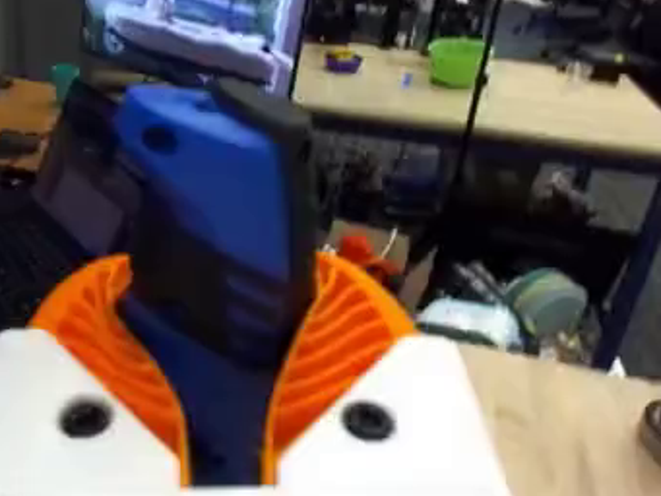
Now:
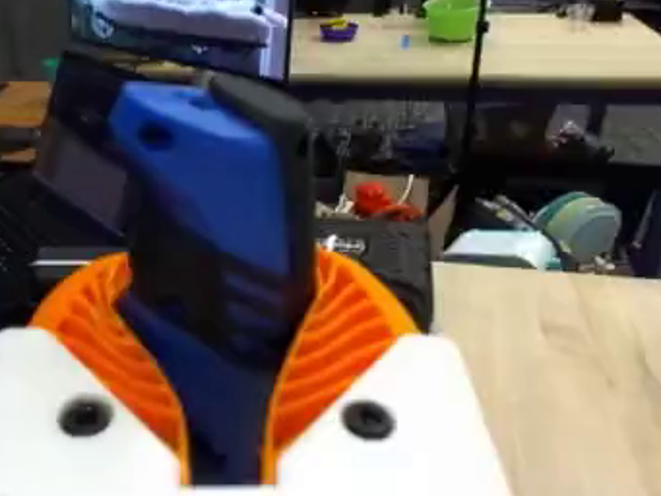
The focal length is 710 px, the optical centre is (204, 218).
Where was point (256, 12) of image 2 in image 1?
[264, 50]
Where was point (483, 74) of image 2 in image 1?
[477, 127]
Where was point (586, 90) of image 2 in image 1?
[573, 152]
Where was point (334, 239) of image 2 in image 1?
hidden
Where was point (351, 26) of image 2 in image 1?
[356, 58]
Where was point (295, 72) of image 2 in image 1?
[297, 101]
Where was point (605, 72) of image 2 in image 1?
[595, 137]
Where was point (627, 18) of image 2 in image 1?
[623, 81]
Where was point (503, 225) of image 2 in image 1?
[474, 296]
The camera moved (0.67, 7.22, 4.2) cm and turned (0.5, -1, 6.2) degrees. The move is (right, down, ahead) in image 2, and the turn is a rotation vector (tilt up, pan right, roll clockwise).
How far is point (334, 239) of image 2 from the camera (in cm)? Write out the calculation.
Match in image 1: hidden, so can't triangulate
Depth by eye ≈ 86.2 cm
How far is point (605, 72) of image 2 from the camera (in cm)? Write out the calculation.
Match in image 1: (595, 137)
Lens distortion: small
With the camera's turn undone = (595, 137) rotated by (-0.5, 1, -6.2) degrees = (600, 100)
Shift in y = 100 − 72 = 28 px
Pixels from centre = 100 − 218 = -118 px
Depth = (focal length × move down − pixels from centre × move ahead) ÷ shift = (710 × 7.22 − (-118) × 4.2) ÷ 28 = (5126.2 − (-495.6)) ÷ 28 = 5621.8 ÷ 28 = 200.8 cm
